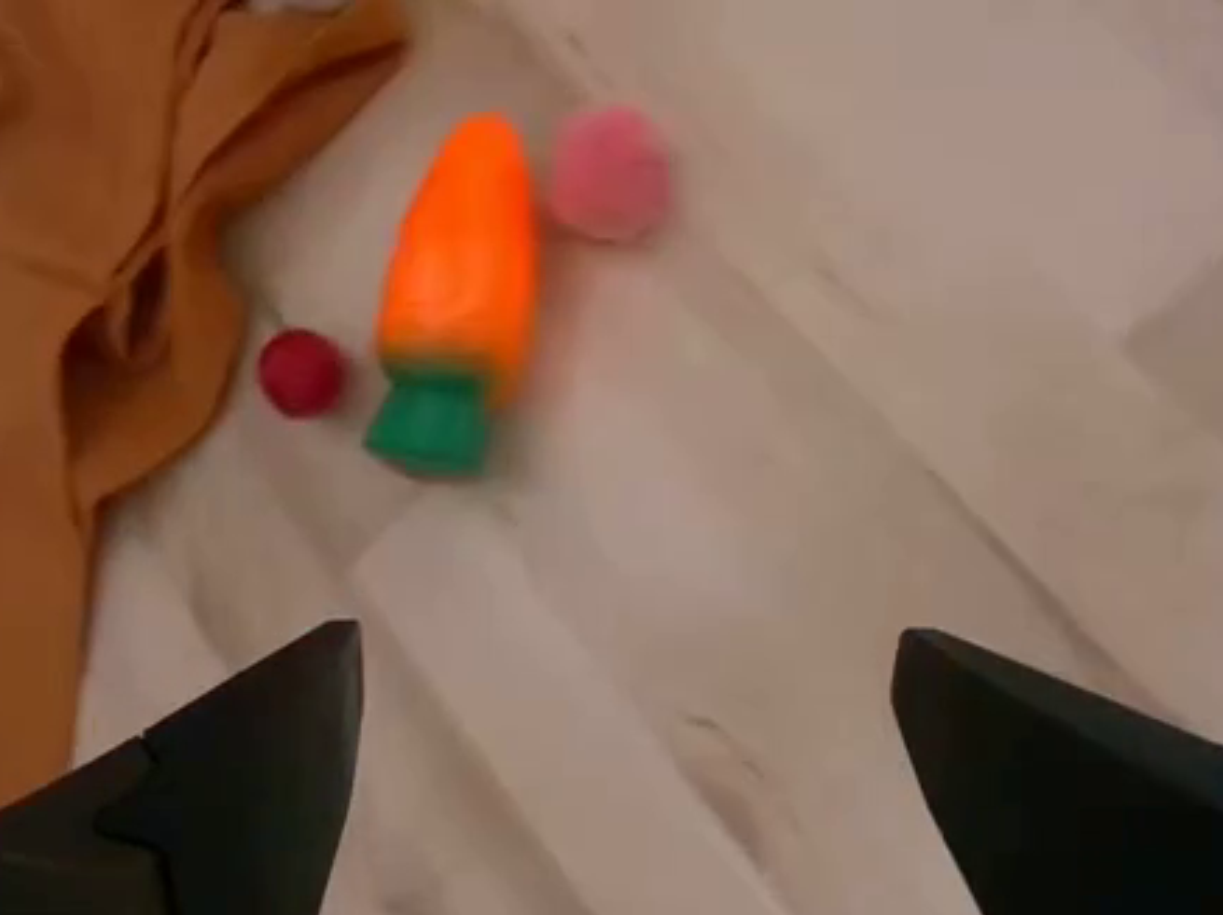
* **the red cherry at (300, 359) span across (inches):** 0.9
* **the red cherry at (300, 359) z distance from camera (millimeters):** 247
